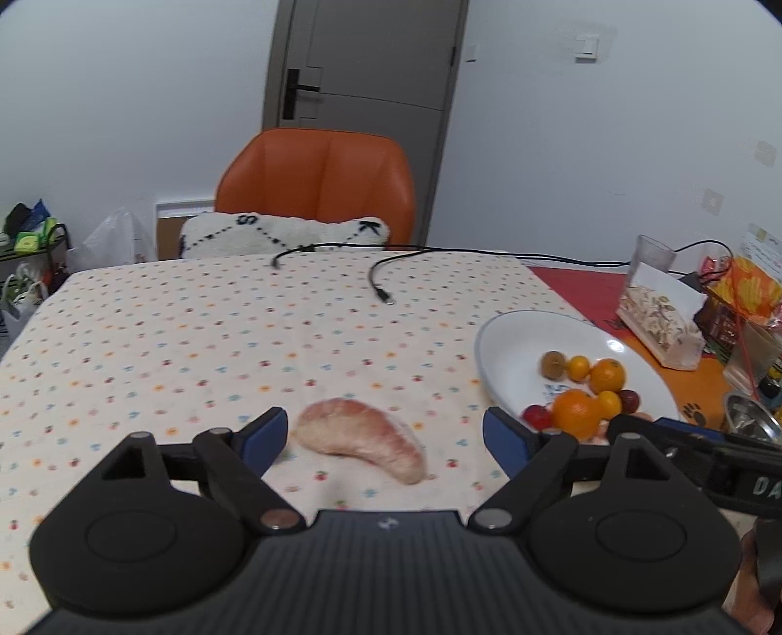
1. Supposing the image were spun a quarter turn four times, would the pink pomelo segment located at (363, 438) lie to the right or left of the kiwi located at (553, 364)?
Left
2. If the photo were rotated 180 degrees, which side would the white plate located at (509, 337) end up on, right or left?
Left
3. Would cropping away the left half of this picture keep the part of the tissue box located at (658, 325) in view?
Yes
